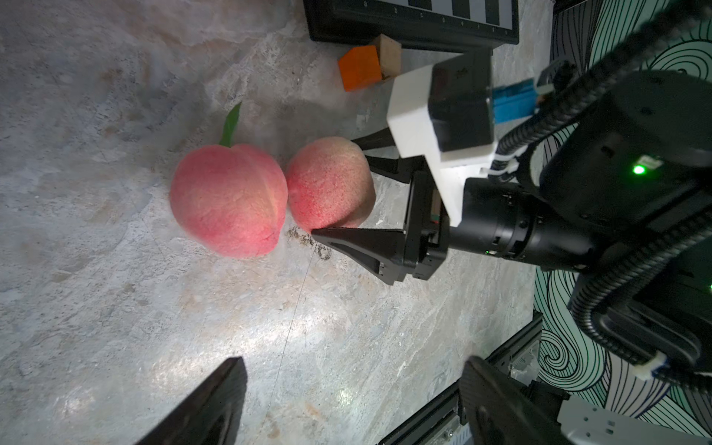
**Hey, which is nearer the camera, the orange cube at (360, 71) or the spot at (89, 104)?**
The spot at (89, 104).

**camera-to-spot at (330, 269) minus camera-to-spot at (502, 390)? [cm]**
Approximately 20.3 centimeters.

**So which is further, the spot at (505, 422) or the pinker peach at (229, 200)?**
The pinker peach at (229, 200).

**Find the depth of the spot at (258, 193). [cm]**
Approximately 16.1 centimeters.

**Please tell me the depth of the spot at (86, 261) as seen from the camera. [cm]**
Approximately 16.6 centimeters.

**From the camera, how far is the spot at (65, 161)? [cm]**
Approximately 15.5 centimeters.

**How much distance lies between the spot at (505, 422) and the orange cube at (360, 71), point to point? [cm]**
Approximately 26.5 centimeters.

